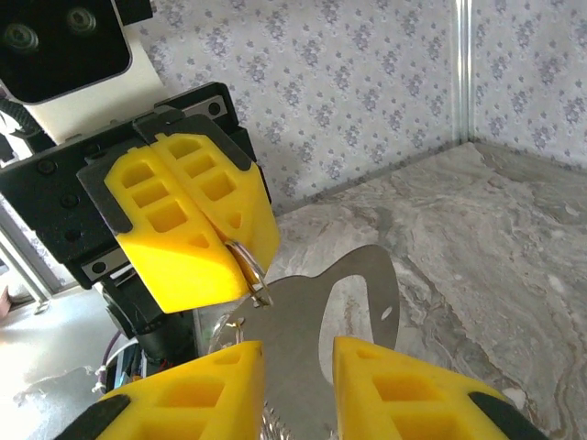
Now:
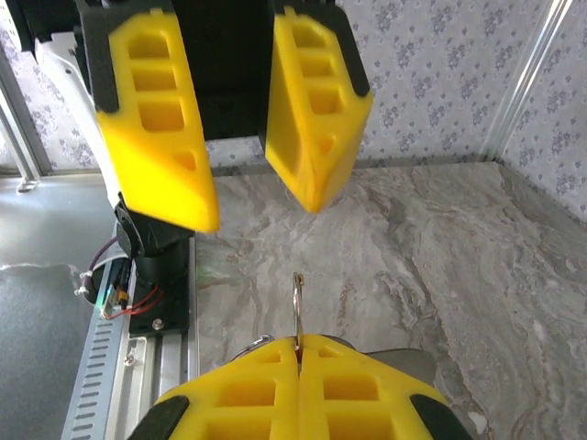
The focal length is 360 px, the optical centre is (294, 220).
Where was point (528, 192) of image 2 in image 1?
[510, 158]
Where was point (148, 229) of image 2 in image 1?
[134, 309]
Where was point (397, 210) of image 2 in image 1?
[384, 217]
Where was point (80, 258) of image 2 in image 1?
[93, 357]
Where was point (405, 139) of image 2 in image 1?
[375, 151]
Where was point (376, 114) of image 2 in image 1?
[337, 138]
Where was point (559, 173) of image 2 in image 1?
[531, 130]
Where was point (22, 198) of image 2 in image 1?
[37, 320]
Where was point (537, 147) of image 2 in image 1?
[502, 113]
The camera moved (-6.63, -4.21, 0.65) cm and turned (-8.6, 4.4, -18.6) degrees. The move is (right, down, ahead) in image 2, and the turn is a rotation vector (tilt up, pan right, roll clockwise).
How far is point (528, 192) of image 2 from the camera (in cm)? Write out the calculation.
Match in image 1: (510, 158)
Lens distortion: small
Without the rotation = (510, 158) rotated by (8.6, -4.4, 18.6) degrees = (495, 173)
Disparity in x = 495 − 528 = -33 px
Pixels from centre = 495 − 294 = 201 px
Depth = (focal length × move right − pixels from centre × move ahead) / disparity = (360 × (-6.63) − 201 × 0.65) / (-33) = (-2386.8 − 130.65) / (-33) = -2517.45 / (-33) = 76.3 cm
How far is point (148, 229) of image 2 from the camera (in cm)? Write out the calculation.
Match in image 1: (134, 309)
Lens distortion: small
Without the rotation = (134, 309) rotated by (8.6, -4.4, 18.6) degrees = (91, 196)
Disparity in x = 91 − 148 = -57 px
Pixels from centre = 91 − 294 = -203 px
Depth = (focal length × move right − pixels from centre × move ahead) / disparity = (360 × (-6.63) − (-203) × 0.65) / (-57) = (-2386.8 − (-131.95)) / (-57) = -2254.85 / (-57) = 39.6 cm
